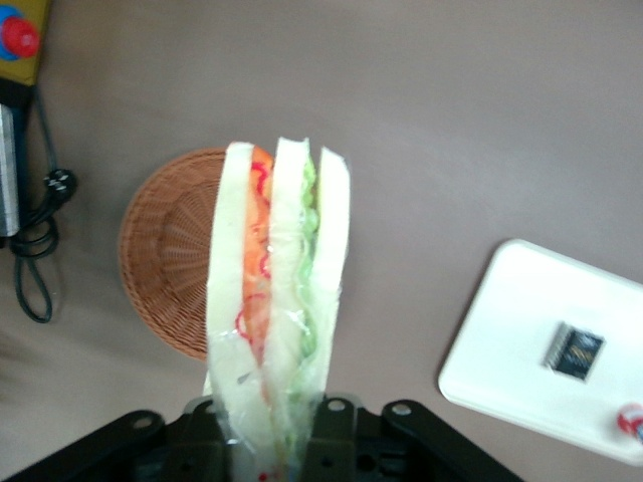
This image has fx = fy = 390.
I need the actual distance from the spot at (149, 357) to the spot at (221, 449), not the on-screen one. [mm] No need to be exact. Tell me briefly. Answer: 565 mm or so.
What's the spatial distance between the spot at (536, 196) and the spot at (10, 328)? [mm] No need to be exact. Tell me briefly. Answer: roughly 801 mm
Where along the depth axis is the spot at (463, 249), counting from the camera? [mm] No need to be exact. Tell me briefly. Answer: It's about 565 mm away.
